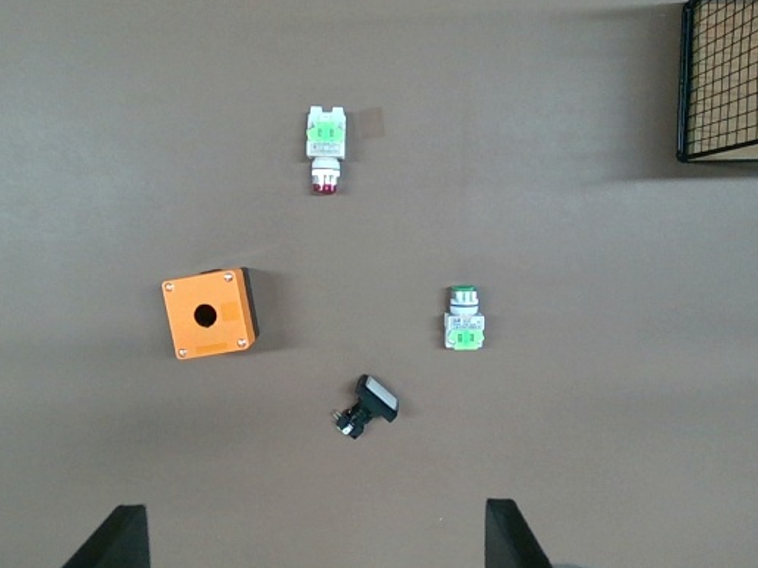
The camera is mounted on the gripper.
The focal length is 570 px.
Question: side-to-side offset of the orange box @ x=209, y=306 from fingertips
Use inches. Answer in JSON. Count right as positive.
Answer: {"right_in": -5.1}

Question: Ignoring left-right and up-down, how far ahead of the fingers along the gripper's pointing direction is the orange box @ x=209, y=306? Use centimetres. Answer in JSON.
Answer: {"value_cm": 38.0}

